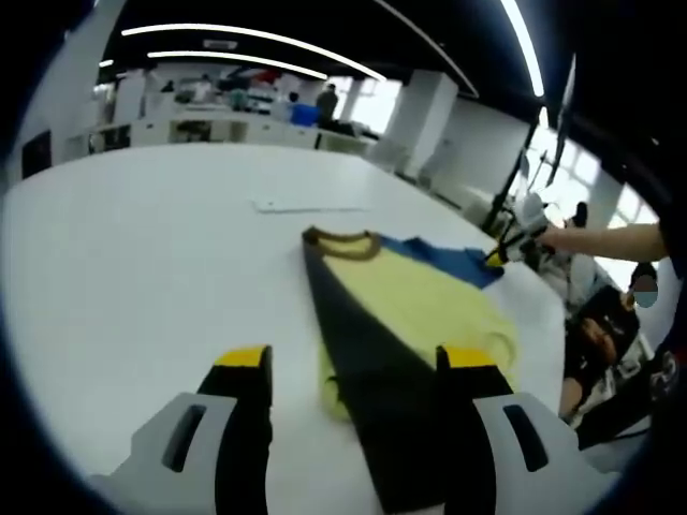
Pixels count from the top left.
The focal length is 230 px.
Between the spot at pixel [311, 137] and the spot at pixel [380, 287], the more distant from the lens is the spot at pixel [311, 137].
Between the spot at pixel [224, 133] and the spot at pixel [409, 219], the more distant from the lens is the spot at pixel [224, 133].
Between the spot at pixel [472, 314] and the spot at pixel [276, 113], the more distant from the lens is the spot at pixel [276, 113].
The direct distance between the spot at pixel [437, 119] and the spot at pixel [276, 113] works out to 3.08 m.
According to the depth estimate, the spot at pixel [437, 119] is 3.73 m from the camera.
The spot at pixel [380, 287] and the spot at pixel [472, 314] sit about 0.14 m from each other.
